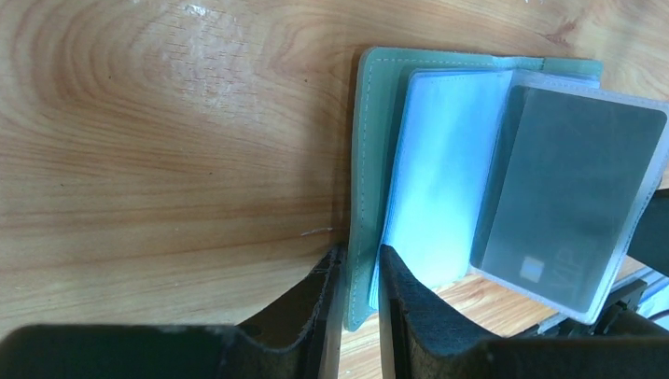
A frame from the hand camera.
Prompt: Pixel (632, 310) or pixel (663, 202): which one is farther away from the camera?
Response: That would be pixel (632, 310).

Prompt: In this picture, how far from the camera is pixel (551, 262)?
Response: Estimated at 15.8cm.

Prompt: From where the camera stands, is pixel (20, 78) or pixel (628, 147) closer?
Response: Pixel (20, 78) is closer to the camera.

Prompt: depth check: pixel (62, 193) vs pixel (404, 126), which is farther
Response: I'd go with pixel (404, 126).

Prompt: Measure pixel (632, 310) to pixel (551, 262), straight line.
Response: 33.1cm or so.

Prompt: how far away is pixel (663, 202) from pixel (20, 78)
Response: My estimate is 19.2cm.

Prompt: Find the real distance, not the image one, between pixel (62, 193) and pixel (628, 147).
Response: They're about 16.7cm apart.

